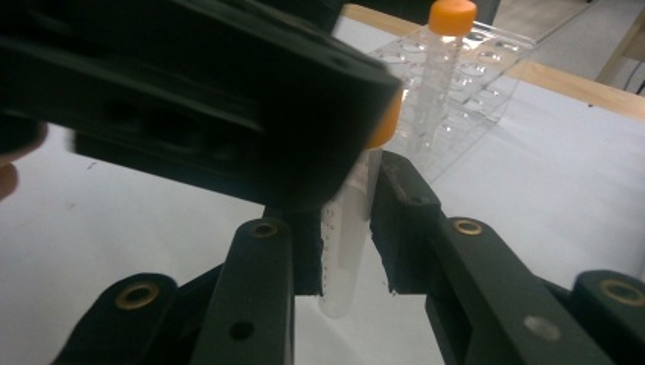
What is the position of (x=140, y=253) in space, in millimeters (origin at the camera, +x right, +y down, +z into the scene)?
(-112, 44, 203)

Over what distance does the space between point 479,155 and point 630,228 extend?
0.341ft

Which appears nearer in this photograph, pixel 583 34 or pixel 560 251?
pixel 560 251

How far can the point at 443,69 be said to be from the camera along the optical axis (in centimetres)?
17.2

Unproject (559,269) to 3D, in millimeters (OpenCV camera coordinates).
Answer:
(141, 52, 195)

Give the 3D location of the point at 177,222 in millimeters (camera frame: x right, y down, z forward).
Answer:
(-96, 27, 219)

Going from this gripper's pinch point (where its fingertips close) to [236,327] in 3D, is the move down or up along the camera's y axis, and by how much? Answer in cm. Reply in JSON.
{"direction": "down", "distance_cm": 1.8}

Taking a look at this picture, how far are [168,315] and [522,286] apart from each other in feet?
0.226

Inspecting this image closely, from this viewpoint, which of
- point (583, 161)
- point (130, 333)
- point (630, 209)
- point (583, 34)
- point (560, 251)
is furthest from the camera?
point (583, 34)

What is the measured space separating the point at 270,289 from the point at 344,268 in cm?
6.2

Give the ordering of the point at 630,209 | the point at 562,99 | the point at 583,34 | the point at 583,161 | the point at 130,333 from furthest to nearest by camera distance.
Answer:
1. the point at 583,34
2. the point at 562,99
3. the point at 583,161
4. the point at 630,209
5. the point at 130,333

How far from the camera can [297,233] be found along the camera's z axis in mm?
88

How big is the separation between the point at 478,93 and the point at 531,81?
244mm

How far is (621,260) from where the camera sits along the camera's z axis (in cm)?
19.9

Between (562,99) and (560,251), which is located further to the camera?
(562,99)

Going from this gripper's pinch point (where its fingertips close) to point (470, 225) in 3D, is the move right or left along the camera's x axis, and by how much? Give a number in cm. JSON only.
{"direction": "right", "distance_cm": 2.9}

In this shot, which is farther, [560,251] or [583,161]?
[583,161]

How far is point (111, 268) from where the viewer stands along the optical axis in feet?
0.640

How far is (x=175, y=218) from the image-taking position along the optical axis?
221 millimetres

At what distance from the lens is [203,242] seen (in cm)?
20.8

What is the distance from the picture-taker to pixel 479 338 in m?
0.062

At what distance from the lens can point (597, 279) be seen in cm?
6.8

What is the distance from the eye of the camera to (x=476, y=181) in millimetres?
245

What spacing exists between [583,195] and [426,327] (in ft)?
0.530

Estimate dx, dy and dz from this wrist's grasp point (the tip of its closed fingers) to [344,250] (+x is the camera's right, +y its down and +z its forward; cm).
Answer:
(-0.1, 1.7, 0.3)

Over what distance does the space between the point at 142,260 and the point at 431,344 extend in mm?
171

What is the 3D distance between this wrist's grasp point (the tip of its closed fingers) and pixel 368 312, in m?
0.093
